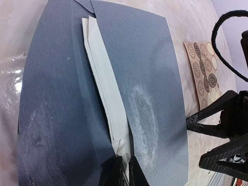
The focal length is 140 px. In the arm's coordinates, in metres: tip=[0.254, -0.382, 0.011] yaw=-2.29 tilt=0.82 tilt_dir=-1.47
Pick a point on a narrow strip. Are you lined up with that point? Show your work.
Narrow strip: pixel (104, 89)
Going straight down, the gripper lands at: (124, 160)
Offset right in the image: about -0.016 m
Offset up in the image: about 0.054 m
Image right, in the arm's axes = (cos(yaw), sin(yaw)) = (cos(-2.29), sin(-2.29)) = (-0.659, -0.752)
Image up, in the arm's axes = (-sin(yaw), cos(yaw)) = (0.752, -0.659)
Move = offset right * image right + offset up * image up = -0.016 * (-0.659, -0.752) + 0.054 * (0.752, -0.659) = (0.051, -0.024) m
Target = tip + move = (0.254, -0.382) + (0.051, -0.024) = (0.305, -0.406) m
Distance to move = sqrt(0.051^2 + (-0.024)^2) = 0.056 m
Lined up (within 0.02 m)? 0.056 >= 0.02, so no
